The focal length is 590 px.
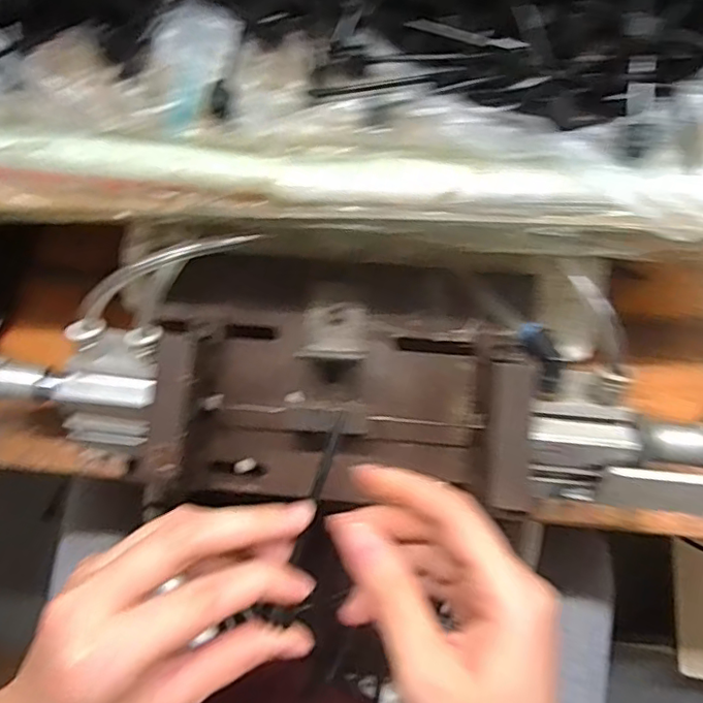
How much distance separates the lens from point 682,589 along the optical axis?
2.824 ft

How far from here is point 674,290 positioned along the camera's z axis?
1.396ft

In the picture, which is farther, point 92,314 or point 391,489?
point 92,314

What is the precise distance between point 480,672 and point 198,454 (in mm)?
200

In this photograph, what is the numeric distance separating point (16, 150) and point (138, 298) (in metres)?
0.097

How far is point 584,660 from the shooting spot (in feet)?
1.763

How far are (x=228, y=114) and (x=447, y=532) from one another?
237 mm

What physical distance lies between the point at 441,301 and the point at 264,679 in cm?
28.6

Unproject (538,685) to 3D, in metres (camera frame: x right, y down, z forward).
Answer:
(0.067, 0.120, 0.226)

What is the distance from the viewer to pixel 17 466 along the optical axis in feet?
1.288

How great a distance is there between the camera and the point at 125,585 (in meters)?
0.217

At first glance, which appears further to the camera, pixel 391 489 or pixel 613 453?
pixel 613 453

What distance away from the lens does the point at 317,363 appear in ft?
1.196

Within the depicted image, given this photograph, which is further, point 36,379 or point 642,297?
point 642,297

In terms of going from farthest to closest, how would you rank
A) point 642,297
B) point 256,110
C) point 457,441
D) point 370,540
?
point 642,297, point 457,441, point 256,110, point 370,540

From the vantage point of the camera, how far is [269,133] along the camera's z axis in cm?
30.0

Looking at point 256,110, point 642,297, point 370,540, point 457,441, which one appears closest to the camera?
point 370,540

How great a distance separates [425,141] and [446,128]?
0.041 feet

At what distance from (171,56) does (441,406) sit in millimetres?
257

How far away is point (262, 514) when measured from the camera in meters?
0.241

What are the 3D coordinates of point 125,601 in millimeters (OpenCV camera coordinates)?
(-80, 88, 216)

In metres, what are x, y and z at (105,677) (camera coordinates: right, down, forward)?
(-0.082, 0.108, 0.205)

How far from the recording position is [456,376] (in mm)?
363
